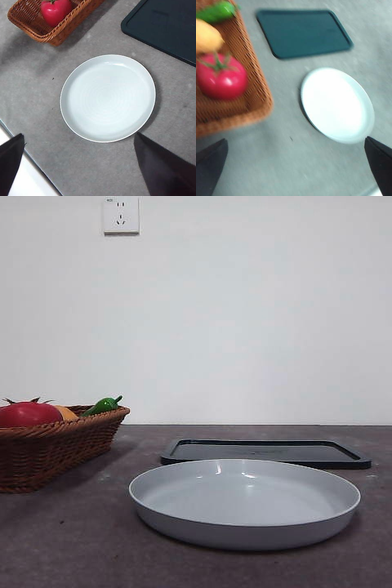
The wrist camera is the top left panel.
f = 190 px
what's the in-plane offset to the tomato located at (54, 8) from the tool tip's line
[A] left 5.8 cm, down 9.2 cm
[B] left 5.8 cm, up 9.2 cm
[C] right 5.8 cm, down 9.2 cm
[D] right 5.8 cm, up 9.2 cm
Answer:
[B]
Sideways move to line up with the tray located at (174, 25), please.
[A] right 19.8 cm
[B] left 19.8 cm
Answer:
[A]
How far do the arm's fingertips sit from the plate located at (107, 98)?
[A] 26.7 cm
[B] 47.2 cm
[C] 83.3 cm
Answer:
[A]
Up or down, in the image from the gripper's camera, to point the fingers at the tray located at (174, 25)?
[A] up
[B] down
Answer:
[A]
How much reach is still needed along the approach axis to get level with the tomato located at (54, 8)?
[A] 39.9 cm
[B] 22.4 cm
Answer:
[A]
